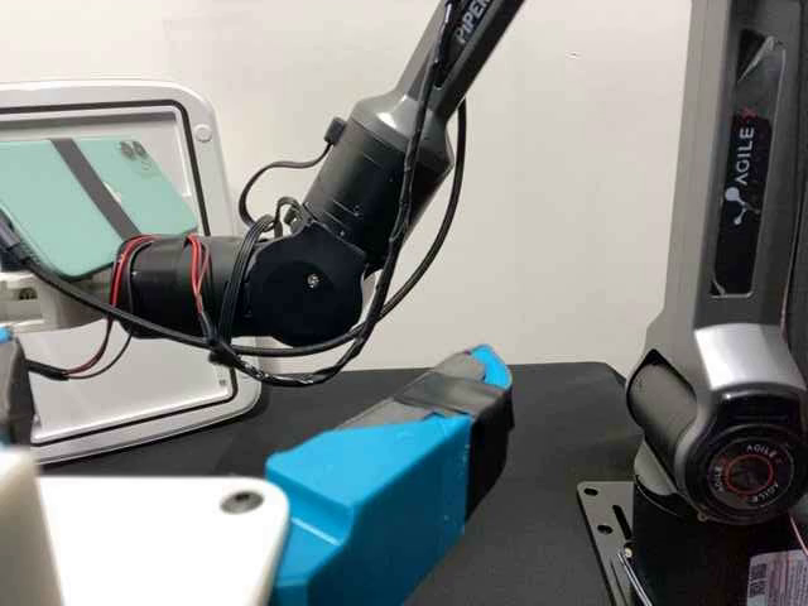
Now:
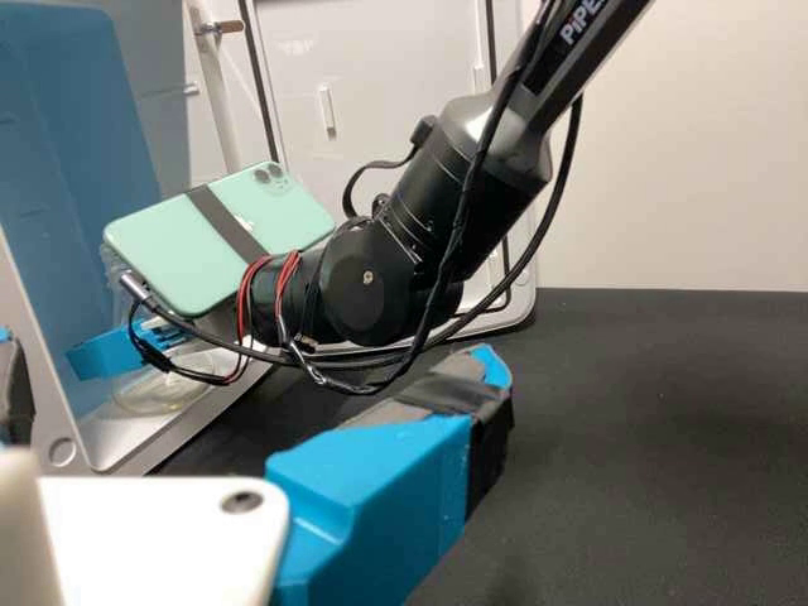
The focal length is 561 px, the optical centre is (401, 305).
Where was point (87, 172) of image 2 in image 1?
out of view
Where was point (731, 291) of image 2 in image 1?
[427, 368]
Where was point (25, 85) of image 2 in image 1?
out of view
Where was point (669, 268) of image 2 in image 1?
[382, 351]
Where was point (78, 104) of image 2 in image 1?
out of view
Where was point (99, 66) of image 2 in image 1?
out of view
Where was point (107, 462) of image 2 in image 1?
out of view
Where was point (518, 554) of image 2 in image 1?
out of view
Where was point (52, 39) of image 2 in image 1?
out of view
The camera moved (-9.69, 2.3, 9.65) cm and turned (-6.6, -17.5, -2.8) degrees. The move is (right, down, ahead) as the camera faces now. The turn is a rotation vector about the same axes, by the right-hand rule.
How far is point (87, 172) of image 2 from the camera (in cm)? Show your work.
Same point in image 1: out of view, so can't triangulate
Estimated depth ≈ 55.3 cm
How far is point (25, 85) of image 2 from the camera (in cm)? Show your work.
Same point in image 1: out of view, so can't triangulate
Estimated depth ≈ 52.6 cm
